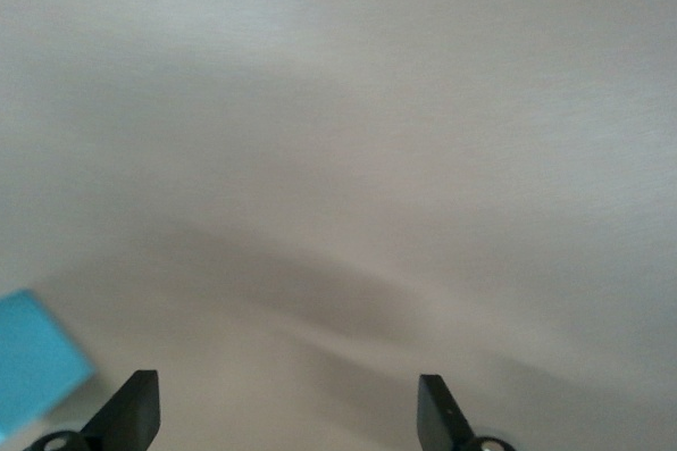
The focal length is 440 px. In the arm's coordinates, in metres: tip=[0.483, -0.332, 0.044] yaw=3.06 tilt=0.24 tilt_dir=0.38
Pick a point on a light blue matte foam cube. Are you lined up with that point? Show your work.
Light blue matte foam cube: pixel (14, 361)
Going straight down, the gripper lands at: (317, 340)
Gap right in the picture: about -0.151 m
Gap up in the picture: about -0.011 m
Picture right, in the arm's axes = (cos(yaw), sin(yaw)) = (cos(3.06), sin(3.06)) = (-0.997, 0.082)
Picture up, in the arm's axes = (-sin(yaw), cos(yaw)) = (-0.082, -0.997)
Move = gap right * picture right + gap up * picture up = -0.151 * (-0.997, 0.082) + (-0.011) * (-0.082, -0.997) = (0.151, -0.001) m
Goal = tip + move = (0.483, -0.332) + (0.151, -0.001) = (0.634, -0.333) m
Length of the move = sqrt(0.151^2 + (-0.001)^2) = 0.151 m
Lined up (within 0.02 m)? 0.151 >= 0.02, so no
